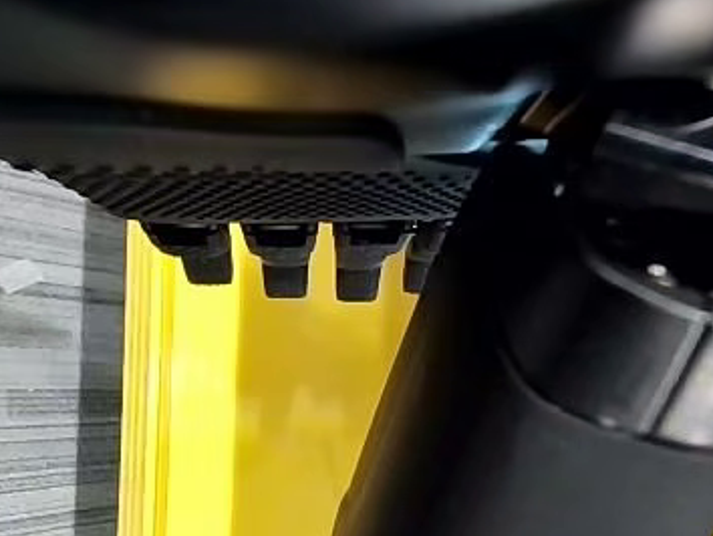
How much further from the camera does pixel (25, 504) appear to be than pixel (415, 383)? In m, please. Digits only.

0.517

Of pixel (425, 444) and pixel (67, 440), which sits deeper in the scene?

pixel (67, 440)

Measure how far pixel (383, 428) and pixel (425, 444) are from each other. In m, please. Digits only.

0.009

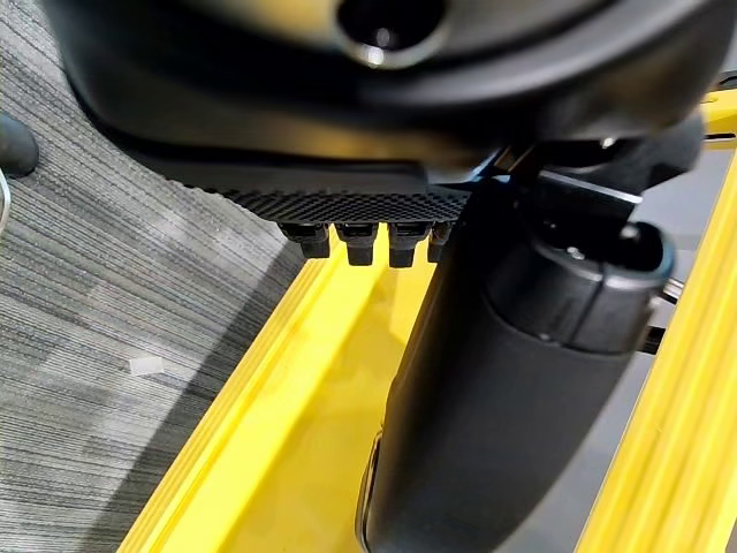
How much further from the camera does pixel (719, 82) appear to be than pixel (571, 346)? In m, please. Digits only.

0.237

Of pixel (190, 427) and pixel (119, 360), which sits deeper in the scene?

pixel (190, 427)

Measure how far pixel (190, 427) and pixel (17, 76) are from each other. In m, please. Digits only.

0.531

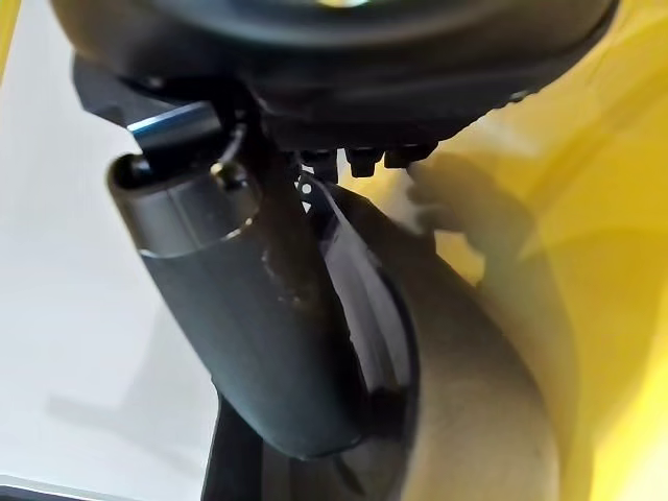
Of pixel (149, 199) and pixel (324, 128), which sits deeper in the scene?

pixel (324, 128)

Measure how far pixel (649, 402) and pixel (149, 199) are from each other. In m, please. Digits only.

0.117

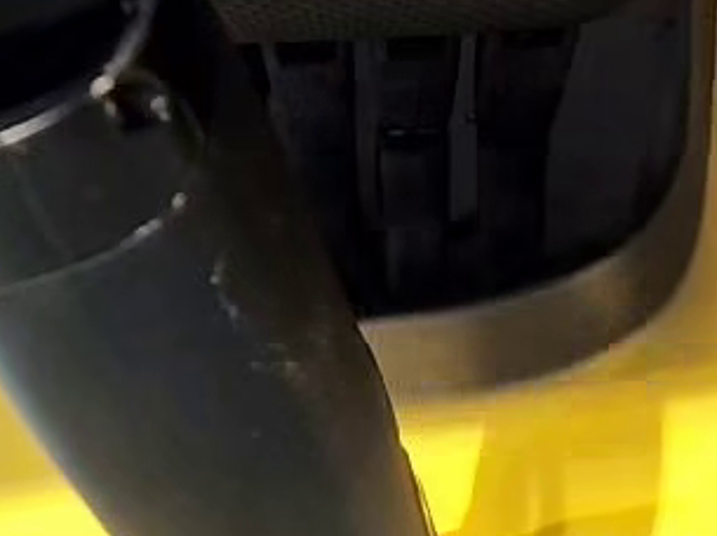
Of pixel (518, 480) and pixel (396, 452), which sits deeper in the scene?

pixel (518, 480)

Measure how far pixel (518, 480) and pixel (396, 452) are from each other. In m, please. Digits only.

0.076

